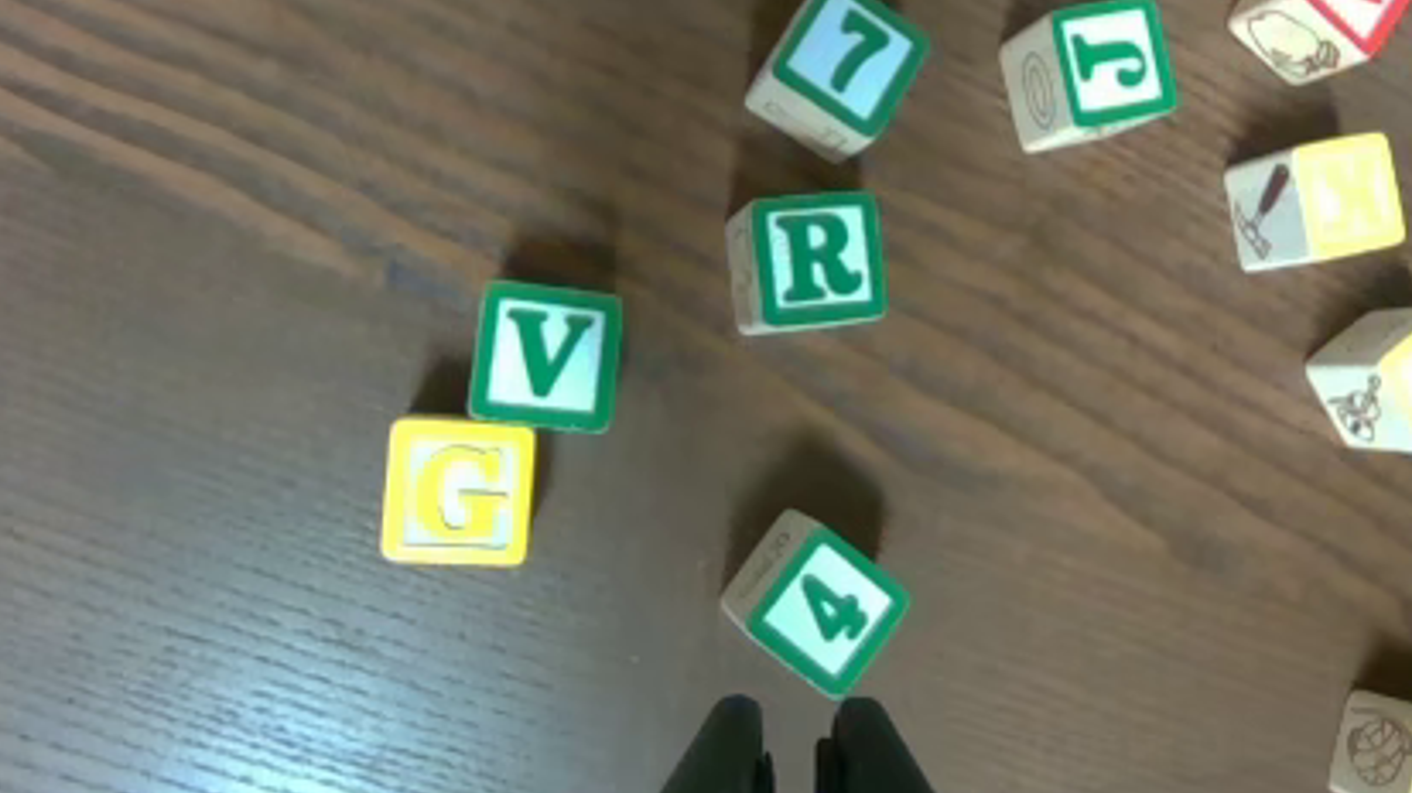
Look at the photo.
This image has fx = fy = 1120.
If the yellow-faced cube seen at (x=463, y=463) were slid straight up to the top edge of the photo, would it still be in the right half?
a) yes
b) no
b

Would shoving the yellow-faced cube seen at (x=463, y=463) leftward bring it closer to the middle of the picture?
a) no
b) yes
a

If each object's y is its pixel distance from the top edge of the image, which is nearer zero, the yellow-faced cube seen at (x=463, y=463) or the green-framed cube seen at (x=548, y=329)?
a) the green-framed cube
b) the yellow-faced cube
a

